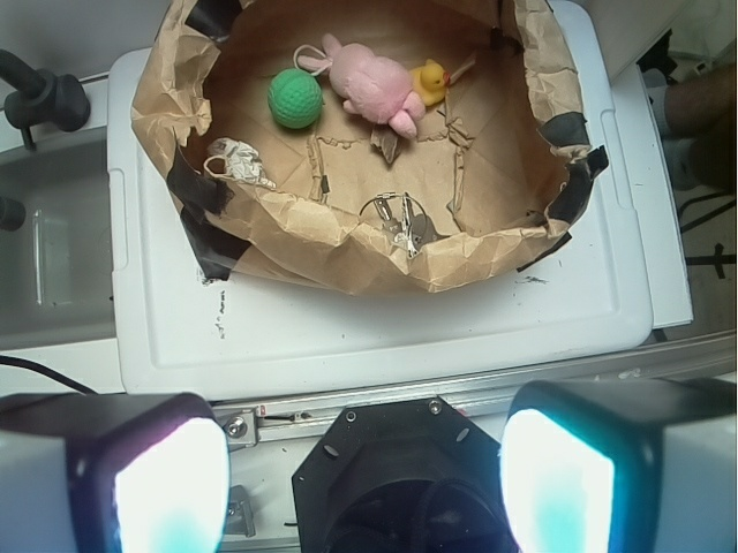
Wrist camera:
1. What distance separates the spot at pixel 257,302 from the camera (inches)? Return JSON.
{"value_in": 11.5}
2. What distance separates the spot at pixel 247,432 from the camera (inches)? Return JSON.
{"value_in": 10.9}
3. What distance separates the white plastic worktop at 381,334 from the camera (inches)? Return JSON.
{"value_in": 11.3}
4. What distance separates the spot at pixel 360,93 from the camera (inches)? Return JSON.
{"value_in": 10.4}
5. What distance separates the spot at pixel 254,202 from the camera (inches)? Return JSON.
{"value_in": 7.0}
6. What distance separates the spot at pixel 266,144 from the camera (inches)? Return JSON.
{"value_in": 11.7}
